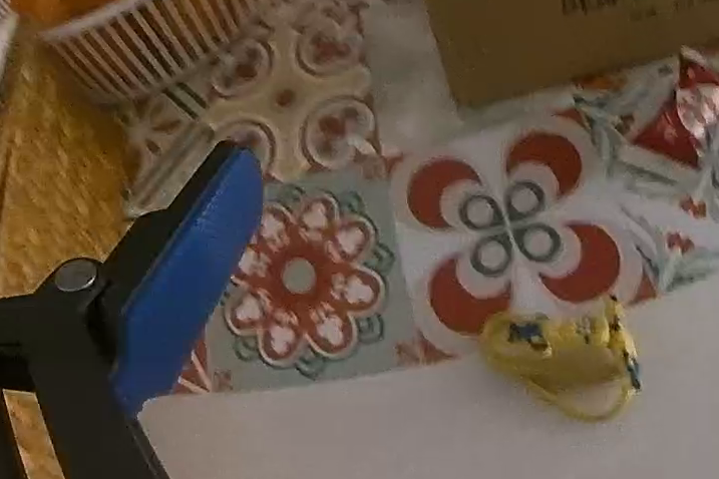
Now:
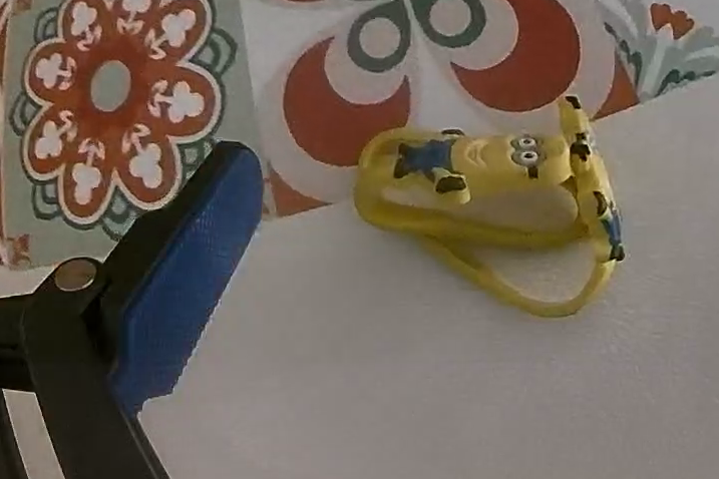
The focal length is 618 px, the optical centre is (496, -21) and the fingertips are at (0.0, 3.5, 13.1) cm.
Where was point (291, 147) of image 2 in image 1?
[435, 322]
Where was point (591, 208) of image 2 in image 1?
[620, 359]
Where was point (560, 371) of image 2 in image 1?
[600, 455]
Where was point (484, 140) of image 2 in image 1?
[560, 321]
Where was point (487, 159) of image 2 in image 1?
[561, 332]
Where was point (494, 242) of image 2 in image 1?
[564, 379]
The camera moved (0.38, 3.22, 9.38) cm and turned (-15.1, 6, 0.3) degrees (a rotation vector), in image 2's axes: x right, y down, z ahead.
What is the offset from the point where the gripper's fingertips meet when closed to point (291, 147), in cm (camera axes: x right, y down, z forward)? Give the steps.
Match in image 1: (435, 322)
Lens distortion: noticeable, but triangulation still works here
With the camera's turn undone = (435, 322) rotated by (15.1, -6, -0.3) degrees = (379, 136)
Disparity in x = 379 − 291 = 88 px
Pixels from centre = 379 − 496 = -117 px
Depth = (focal length × move right − pixels from centre × move ahead) / disparity = (618 × 0.38 − (-117) × 9.38) / 88 = (234.84 − (-1097.46)) / 88 = 1332.3 / 88 = 15.1 cm
Right of the camera ≈ -5.4 cm
Down from the camera ≈ 4.4 cm
From the fingertips = (right, down, depth) − fingertips = (-5.4, 4.4, 15.1) − (0.0, 3.5, 13.1) = (-5.4, 0.9, 2.0) cm
Between the fingers? no
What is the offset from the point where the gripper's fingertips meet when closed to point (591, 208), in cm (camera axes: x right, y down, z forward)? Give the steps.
Match in image 1: (620, 359)
Lens distortion: too large to triangulate
Depth by eye ≈ 11.5 cm
Right of the camera ≈ 1.9 cm
Down from the camera ≈ 4.5 cm
From the fingertips = (right, down, depth) − fingertips = (1.9, 4.5, 11.5) − (0.0, 3.5, 13.1) = (1.9, 1.0, -1.6) cm
Between the fingers? yes
